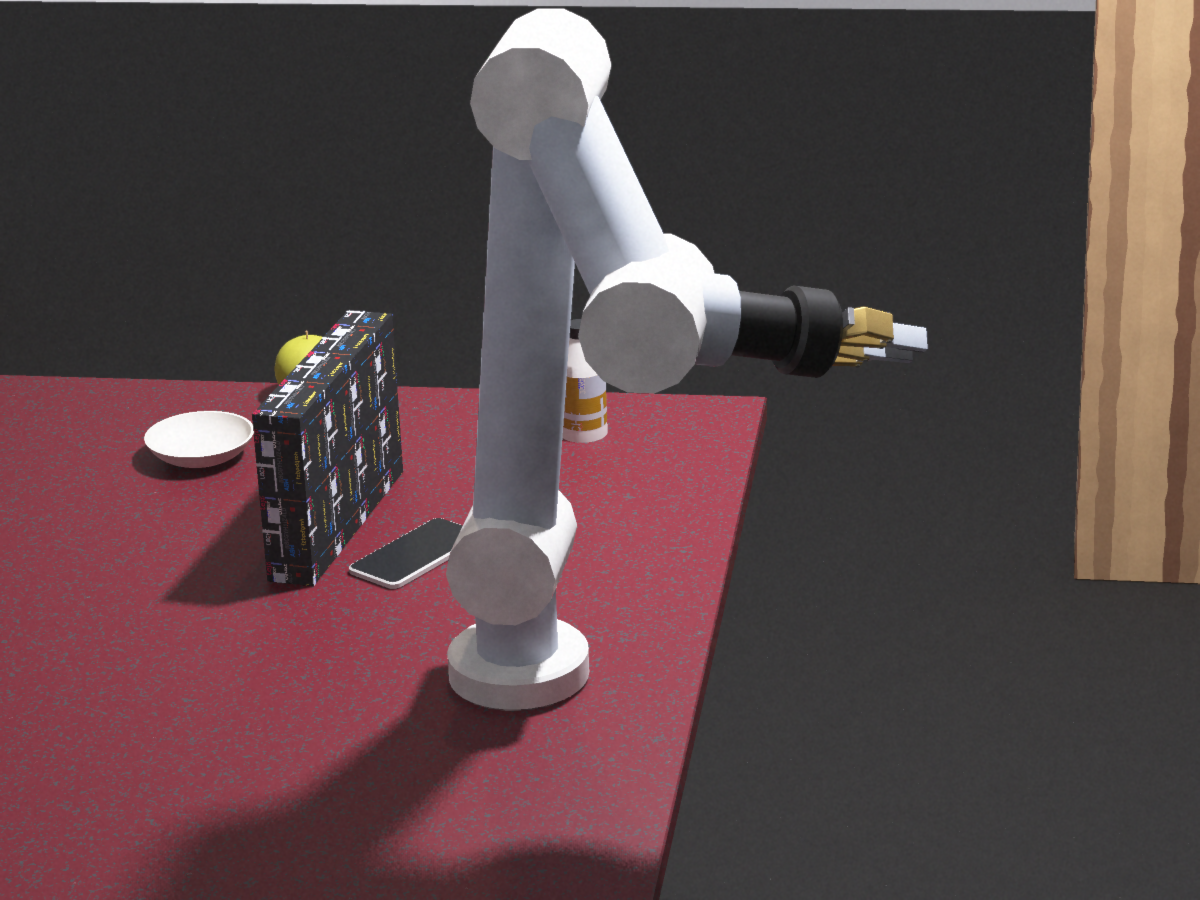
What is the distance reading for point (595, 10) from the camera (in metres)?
7.770

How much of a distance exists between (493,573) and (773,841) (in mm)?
1437

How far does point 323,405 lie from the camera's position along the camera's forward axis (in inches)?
120.64

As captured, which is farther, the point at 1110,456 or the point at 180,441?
the point at 1110,456

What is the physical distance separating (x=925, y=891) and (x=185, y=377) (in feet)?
7.264

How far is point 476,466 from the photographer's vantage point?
2784 millimetres

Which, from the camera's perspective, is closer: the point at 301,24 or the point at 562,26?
the point at 562,26

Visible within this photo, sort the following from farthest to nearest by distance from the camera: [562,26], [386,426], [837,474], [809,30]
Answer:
1. [809,30]
2. [837,474]
3. [386,426]
4. [562,26]

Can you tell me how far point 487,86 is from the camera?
101.28 inches

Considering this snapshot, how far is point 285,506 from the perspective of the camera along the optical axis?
3051mm

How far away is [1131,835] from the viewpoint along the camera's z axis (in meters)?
4.091

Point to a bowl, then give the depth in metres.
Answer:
(199,438), 3.418 metres

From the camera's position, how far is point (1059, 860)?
13.258 ft

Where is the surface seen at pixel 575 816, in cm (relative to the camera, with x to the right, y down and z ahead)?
(-2.2, 33.4, 266.1)

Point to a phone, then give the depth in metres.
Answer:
[409,555], 3.124 metres

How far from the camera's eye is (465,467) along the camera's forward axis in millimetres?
3336

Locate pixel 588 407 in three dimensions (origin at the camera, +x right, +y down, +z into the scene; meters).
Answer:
(-0.013, -0.049, 3.367)

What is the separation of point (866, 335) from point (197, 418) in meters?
1.088

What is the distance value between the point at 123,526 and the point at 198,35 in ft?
15.229
